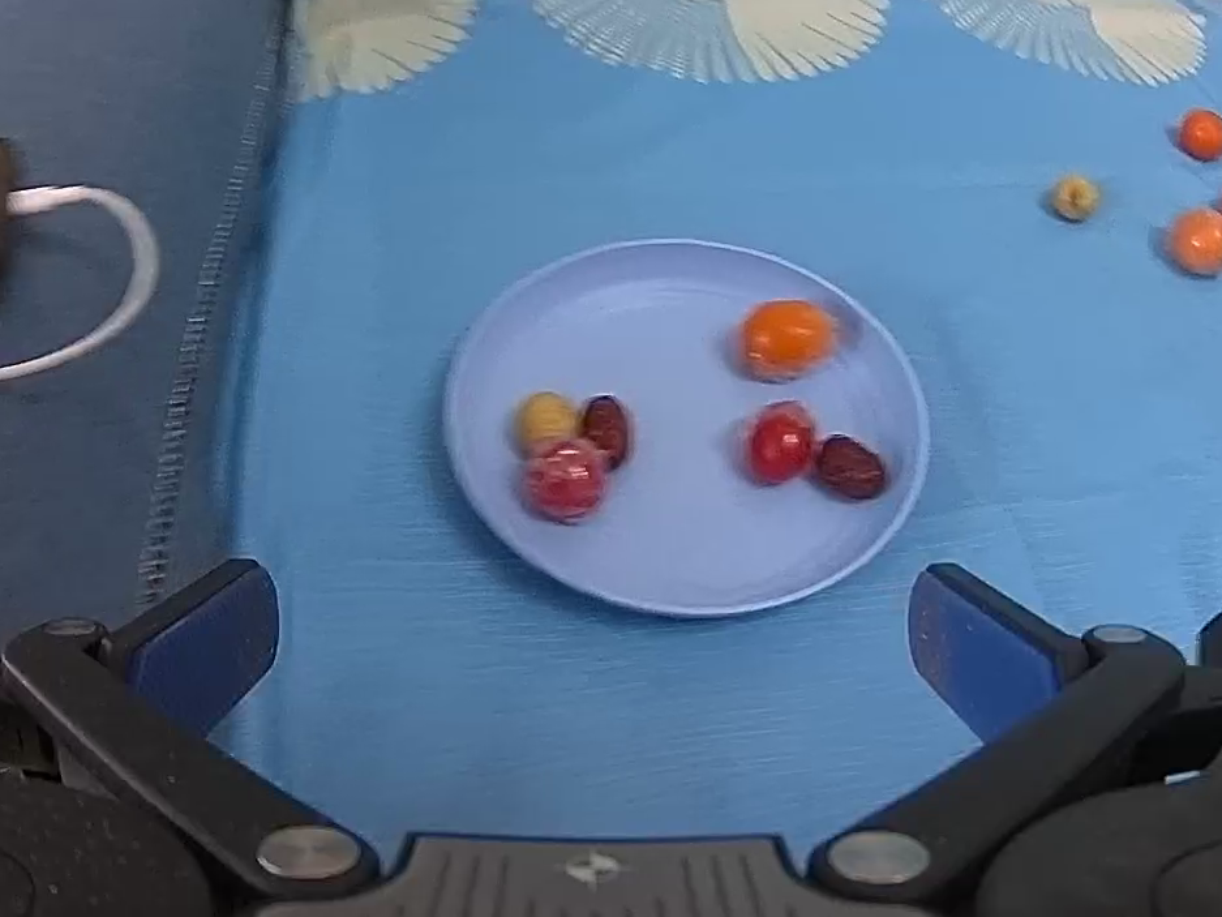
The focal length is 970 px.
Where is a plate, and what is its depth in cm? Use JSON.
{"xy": [637, 321], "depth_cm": 44.9}
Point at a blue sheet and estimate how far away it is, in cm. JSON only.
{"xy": [1158, 451], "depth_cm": 40.4}
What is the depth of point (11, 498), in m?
0.24
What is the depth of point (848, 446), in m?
0.39
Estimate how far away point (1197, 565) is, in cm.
36.1
